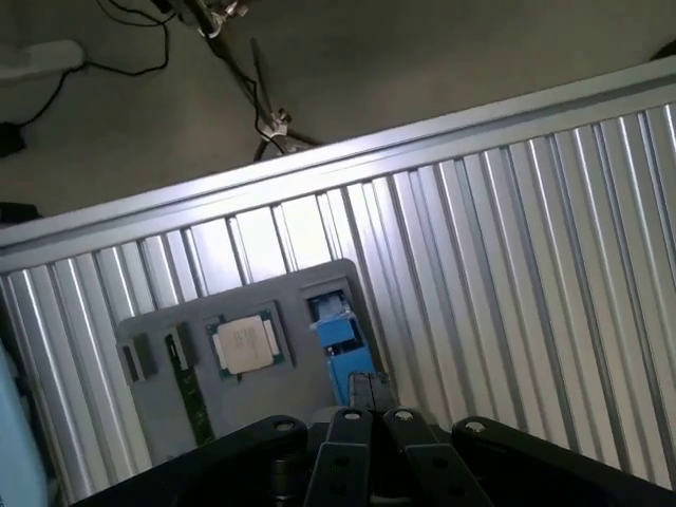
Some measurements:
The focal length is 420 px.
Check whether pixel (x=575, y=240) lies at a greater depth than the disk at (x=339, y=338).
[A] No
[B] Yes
B
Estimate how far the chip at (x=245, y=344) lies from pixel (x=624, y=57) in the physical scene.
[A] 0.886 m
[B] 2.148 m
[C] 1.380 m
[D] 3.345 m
C
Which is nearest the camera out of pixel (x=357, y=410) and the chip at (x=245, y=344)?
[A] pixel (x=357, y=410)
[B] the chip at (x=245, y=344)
A
